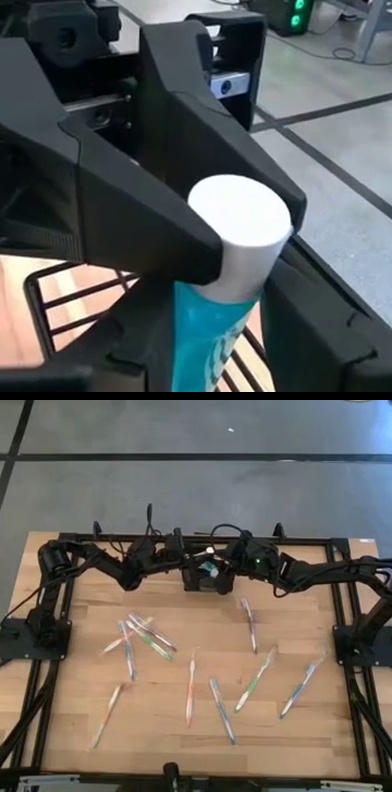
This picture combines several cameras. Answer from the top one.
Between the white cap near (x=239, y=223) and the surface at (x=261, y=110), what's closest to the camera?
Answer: white cap near (x=239, y=223)
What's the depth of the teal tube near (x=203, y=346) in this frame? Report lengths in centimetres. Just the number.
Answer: 10
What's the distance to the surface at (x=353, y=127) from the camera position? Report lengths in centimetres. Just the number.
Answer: 227
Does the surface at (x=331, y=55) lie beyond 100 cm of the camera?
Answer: Yes
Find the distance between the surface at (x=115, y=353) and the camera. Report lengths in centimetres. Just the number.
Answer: 6
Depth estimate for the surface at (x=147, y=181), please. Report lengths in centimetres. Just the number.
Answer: 9
